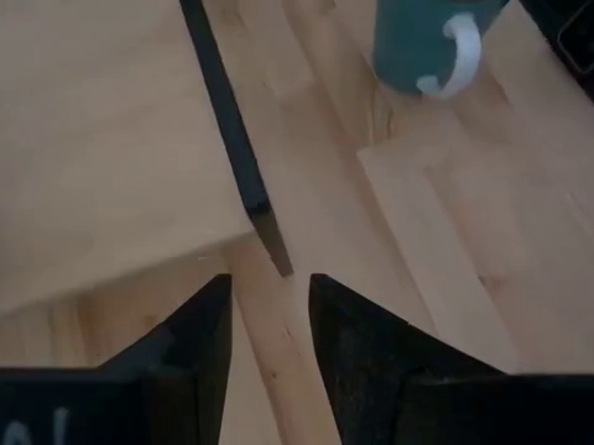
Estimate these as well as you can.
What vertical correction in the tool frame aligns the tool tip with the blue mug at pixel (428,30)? 0.090 meters up.
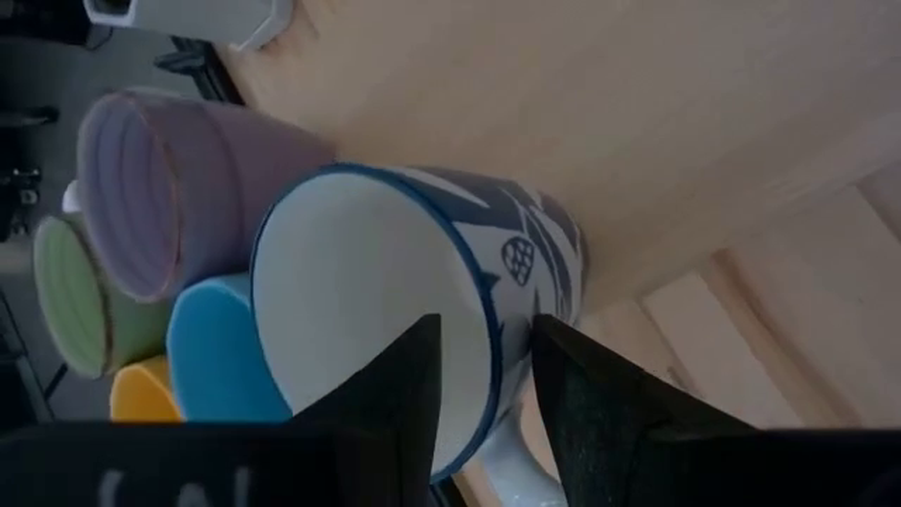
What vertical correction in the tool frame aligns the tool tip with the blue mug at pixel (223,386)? 0.068 meters down.
